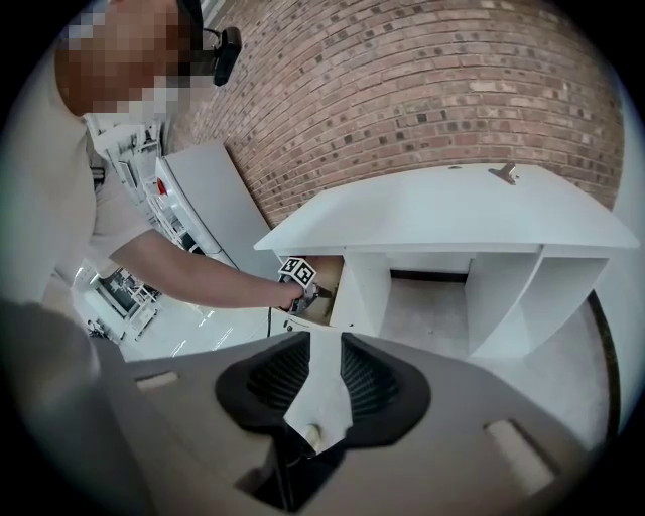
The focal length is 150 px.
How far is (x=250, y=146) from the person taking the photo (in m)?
0.977

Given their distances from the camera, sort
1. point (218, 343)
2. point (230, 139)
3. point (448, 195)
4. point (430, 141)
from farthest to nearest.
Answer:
1. point (218, 343)
2. point (230, 139)
3. point (430, 141)
4. point (448, 195)

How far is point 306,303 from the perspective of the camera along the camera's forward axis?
0.470 m

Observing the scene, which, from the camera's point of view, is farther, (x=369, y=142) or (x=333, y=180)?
(x=333, y=180)

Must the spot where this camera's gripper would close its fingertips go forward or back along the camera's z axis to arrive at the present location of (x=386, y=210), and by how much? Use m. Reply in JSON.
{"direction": "forward", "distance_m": 0.289}

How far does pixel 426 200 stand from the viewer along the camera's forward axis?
358 millimetres

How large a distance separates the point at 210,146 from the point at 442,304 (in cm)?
206.0

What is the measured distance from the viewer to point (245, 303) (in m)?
0.323

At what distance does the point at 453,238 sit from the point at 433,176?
42.4 cm

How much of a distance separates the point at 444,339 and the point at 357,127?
3.948 ft

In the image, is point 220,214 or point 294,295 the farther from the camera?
point 220,214

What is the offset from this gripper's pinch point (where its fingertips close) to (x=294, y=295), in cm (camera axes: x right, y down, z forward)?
(-7.5, 5.8, 31.7)

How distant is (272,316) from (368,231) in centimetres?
124.8

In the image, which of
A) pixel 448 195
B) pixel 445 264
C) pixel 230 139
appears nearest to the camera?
pixel 448 195

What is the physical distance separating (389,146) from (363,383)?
0.880 metres

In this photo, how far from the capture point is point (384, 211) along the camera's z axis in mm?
395

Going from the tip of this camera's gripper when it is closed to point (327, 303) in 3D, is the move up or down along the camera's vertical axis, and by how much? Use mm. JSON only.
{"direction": "down", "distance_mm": 109}

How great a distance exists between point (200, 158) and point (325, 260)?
1252 millimetres

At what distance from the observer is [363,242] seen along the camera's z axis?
0.319 meters

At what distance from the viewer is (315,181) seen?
95.7 centimetres

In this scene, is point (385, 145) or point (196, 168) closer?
point (385, 145)

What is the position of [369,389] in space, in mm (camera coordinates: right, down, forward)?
(26, 76, 69)

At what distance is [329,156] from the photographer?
0.801 m

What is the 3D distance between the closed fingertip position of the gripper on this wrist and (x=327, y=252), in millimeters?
317

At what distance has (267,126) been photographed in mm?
808

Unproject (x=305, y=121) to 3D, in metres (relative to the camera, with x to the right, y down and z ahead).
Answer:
(-0.101, -0.783, 0.702)

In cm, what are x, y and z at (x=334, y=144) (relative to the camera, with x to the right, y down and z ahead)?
(6.0, -63.1, 73.8)
